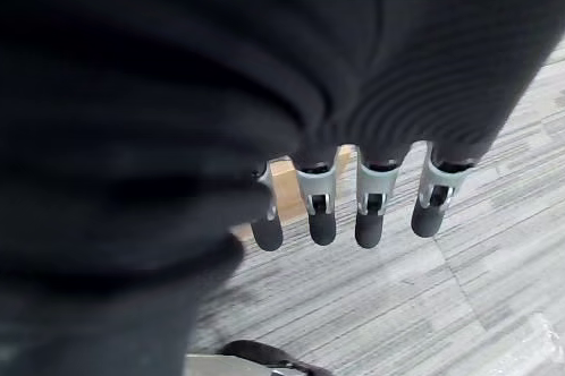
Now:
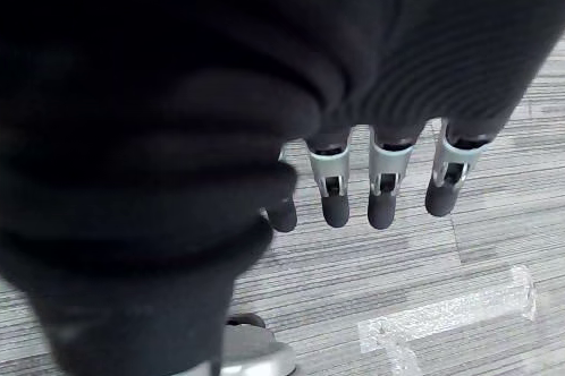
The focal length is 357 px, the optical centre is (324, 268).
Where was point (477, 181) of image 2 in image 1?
[474, 249]
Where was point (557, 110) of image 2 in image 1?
[520, 163]
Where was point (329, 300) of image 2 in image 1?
out of view
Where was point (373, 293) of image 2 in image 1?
out of view
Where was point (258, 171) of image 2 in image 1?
on the gripper
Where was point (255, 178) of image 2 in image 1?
on the gripper
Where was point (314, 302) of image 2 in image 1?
out of view
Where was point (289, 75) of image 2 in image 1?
on the gripper
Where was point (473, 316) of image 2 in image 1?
out of view
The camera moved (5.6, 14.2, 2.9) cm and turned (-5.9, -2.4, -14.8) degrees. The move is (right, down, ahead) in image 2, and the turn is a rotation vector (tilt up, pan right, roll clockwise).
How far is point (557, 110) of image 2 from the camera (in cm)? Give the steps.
Match in image 1: (520, 163)
Lens distortion: small
Corrected for the turn = (520, 163) rotated by (5.9, 2.4, 14.8) degrees = (573, 178)
Shift in y = 178 - 110 = 68 px
Pixels from centre = 178 - 268 = -90 px
Depth = (focal length * move down - pixels from centre * move ahead) / shift = (357 * 14.2 - (-90) * 2.9) / 68 = (5069.4 - (-261)) / 68 = 5330.4 / 68 = 78.4 cm
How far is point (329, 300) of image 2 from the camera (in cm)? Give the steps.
Match in image 1: out of view, so can't triangulate
Depth by eye ≈ 61.7 cm
